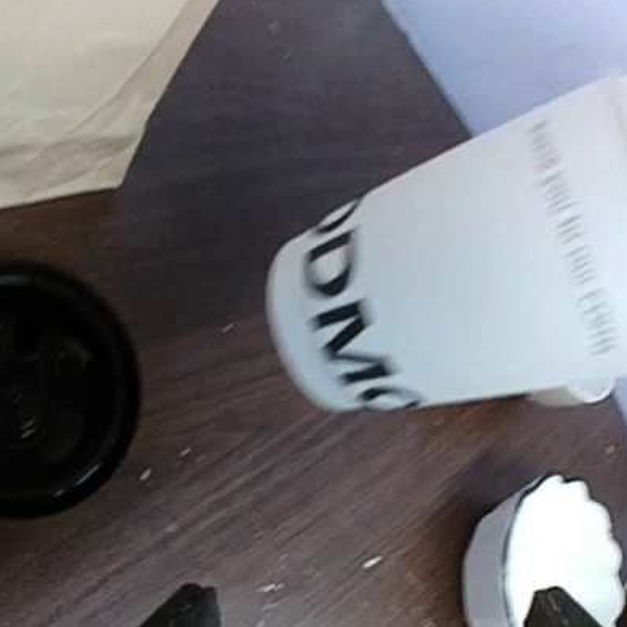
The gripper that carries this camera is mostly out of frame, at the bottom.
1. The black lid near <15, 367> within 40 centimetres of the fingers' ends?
Yes.
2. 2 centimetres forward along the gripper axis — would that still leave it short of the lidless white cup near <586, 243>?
Yes.
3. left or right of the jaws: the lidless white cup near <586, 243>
Right.
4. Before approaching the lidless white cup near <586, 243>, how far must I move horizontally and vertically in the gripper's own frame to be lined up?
4.5 centimetres to the right; 6.1 centimetres up.
